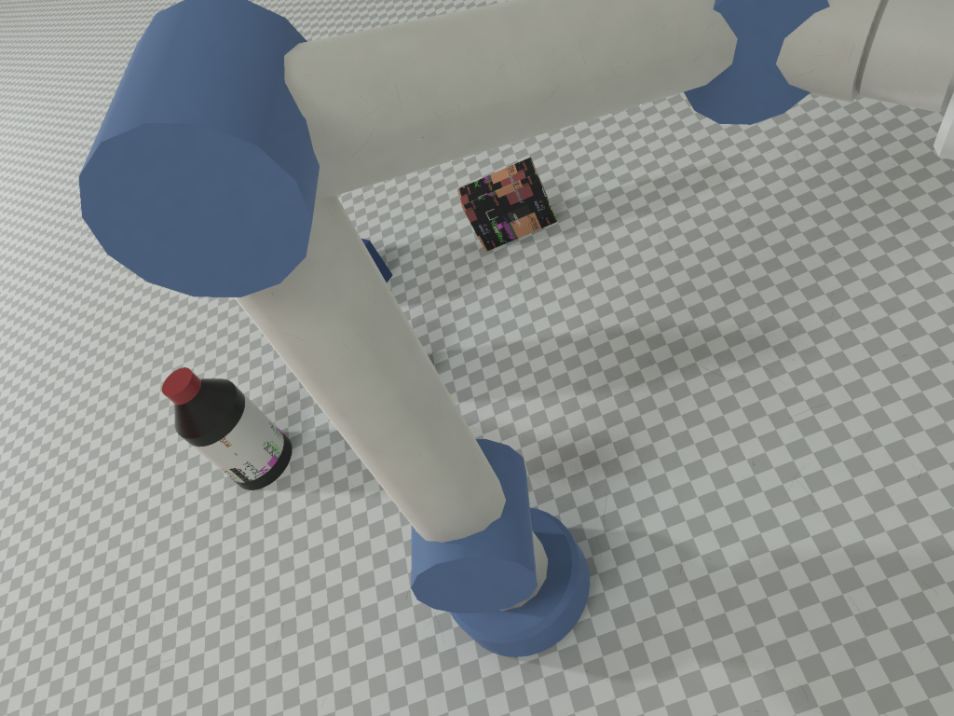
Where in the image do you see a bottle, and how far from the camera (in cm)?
(227,429), 72.3 cm

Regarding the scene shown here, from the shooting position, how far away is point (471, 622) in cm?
57.8

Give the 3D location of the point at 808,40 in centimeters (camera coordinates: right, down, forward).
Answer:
(16.2, -15.5, 40.7)

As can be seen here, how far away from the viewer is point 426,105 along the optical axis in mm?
329

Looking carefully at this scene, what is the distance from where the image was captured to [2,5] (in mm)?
2231

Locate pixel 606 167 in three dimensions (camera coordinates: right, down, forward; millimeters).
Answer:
(136, -200, 875)

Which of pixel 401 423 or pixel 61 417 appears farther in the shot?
pixel 61 417

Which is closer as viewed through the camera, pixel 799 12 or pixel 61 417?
pixel 799 12

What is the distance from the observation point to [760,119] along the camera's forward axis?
0.447 metres

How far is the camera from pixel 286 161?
0.919 feet

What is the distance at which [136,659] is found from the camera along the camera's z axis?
0.715 metres

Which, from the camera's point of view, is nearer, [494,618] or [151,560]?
[494,618]

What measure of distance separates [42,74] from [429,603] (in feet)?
5.542

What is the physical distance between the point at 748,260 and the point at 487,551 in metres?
0.385

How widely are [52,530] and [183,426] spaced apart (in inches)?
10.20

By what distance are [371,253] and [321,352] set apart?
0.516 meters

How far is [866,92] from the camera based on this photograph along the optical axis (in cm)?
41.7

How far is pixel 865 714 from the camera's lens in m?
0.487
